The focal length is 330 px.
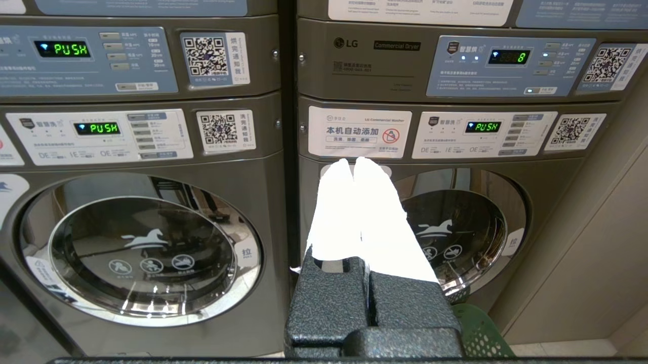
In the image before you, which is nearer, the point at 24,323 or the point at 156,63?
the point at 156,63

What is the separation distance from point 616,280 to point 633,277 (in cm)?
4.7

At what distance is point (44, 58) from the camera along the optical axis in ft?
1.62

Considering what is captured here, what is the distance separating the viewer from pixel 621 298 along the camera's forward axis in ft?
3.57

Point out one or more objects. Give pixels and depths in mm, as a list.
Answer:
- beige wall (597, 262): 950 mm

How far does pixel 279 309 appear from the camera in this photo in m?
1.01

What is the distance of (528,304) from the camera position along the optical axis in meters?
1.06

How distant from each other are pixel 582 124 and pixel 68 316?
1.33 m

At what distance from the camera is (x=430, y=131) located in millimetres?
626

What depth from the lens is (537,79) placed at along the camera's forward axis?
1.897 feet

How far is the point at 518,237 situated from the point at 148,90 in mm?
915

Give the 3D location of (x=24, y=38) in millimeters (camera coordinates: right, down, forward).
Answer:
(-427, -200, 476)

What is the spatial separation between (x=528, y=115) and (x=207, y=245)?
29.55 inches

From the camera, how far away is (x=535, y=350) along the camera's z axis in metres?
1.24

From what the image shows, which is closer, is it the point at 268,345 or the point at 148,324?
the point at 148,324

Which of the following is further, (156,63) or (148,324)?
(148,324)

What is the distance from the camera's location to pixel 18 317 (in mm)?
916

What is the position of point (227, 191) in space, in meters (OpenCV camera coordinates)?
(-0.205, 0.028, 0.706)
